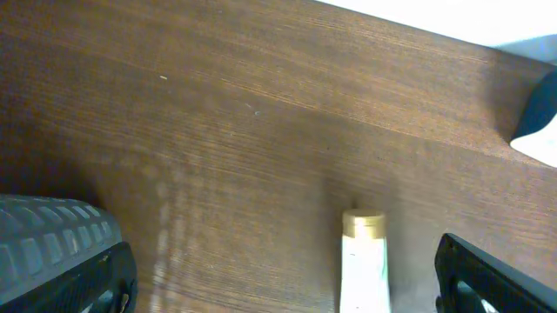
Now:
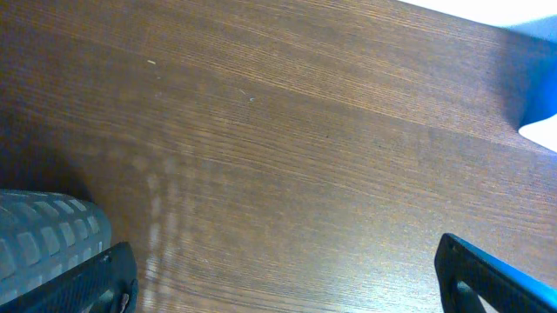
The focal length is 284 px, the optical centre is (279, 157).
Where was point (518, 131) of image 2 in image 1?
[509, 144]
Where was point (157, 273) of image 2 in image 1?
[164, 278]
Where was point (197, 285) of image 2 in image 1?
[203, 291]
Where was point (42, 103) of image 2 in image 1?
[60, 116]
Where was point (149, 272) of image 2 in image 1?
[156, 277]
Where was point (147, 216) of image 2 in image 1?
[156, 223]
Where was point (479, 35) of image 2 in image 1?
[470, 54]
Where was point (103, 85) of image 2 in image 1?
[117, 99]
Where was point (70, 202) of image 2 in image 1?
[86, 208]
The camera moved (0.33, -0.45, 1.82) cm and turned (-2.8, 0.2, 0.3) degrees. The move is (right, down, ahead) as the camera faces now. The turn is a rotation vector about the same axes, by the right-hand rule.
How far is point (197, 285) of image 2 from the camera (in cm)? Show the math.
In image 1: (203, 291)
Lens distortion: small
Corrected for the turn = (203, 291) rotated by (2.8, -0.2, -0.3) degrees = (204, 275)
Disparity in y = 275 − 285 = -10 px
Pixels from centre = 275 − 157 = 118 px
Depth = (focal length × move down − pixels from centre × move ahead) ÷ disparity = (284 × (-0.45) − 118 × 1.82) ÷ (-10) = (-127.8 − 214.76) ÷ (-10) = -342.56 ÷ (-10) = 34.3 cm
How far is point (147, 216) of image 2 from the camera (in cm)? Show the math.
In image 1: (156, 223)
Lens distortion: small
Corrected for the turn = (156, 223) rotated by (2.8, -0.2, -0.3) degrees = (156, 209)
Disparity in x = 156 − 147 = 9 px, too small to triangulate
Depth by eye ≈ 33.5 cm
